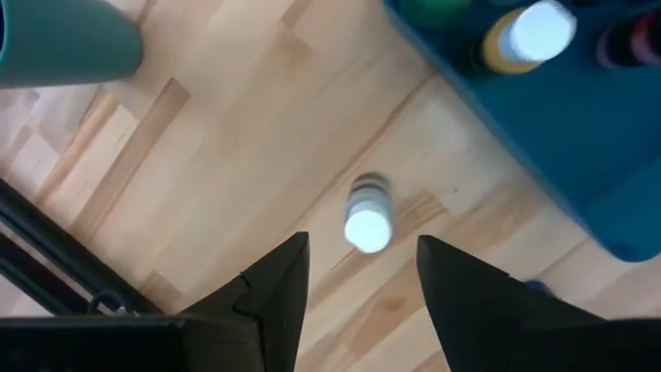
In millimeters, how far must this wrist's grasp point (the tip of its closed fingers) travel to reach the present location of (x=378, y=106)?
188

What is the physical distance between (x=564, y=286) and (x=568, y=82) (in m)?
0.175

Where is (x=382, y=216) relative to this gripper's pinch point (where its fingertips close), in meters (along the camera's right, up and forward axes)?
(0.018, 0.003, 0.085)

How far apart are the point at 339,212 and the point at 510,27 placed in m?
0.190

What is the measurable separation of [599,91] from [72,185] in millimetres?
475

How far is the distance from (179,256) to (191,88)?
165mm

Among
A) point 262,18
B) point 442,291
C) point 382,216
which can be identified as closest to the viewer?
point 442,291

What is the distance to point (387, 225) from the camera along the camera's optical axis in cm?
19.5

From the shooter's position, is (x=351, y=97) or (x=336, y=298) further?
(x=336, y=298)

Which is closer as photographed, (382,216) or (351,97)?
(382,216)

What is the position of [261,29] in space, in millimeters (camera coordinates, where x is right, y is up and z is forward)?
(-58, 130, 272)

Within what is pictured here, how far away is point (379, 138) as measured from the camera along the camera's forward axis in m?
0.281

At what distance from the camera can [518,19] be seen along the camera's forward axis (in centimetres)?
15.8

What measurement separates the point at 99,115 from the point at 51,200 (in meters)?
0.113

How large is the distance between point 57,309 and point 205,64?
1.001ft

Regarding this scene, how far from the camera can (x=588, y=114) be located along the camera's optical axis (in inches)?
10.07

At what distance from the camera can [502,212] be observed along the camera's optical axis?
0.930ft

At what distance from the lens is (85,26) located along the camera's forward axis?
0.722 ft

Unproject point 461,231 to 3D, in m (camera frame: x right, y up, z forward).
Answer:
(0.112, -0.037, 0.292)

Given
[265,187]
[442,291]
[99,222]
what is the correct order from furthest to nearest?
[99,222] → [265,187] → [442,291]

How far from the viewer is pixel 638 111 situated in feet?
0.825

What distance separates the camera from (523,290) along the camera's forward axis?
68 mm

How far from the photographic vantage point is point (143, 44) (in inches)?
11.30

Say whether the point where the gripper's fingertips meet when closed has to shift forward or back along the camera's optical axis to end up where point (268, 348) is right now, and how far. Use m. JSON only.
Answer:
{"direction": "back", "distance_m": 0.045}

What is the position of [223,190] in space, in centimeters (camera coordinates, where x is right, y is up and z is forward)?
(-10.2, -0.1, 31.1)

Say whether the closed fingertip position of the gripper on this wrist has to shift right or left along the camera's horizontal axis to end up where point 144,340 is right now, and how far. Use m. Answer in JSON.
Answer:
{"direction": "left", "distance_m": 0.031}

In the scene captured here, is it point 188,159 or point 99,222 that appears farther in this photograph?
point 99,222
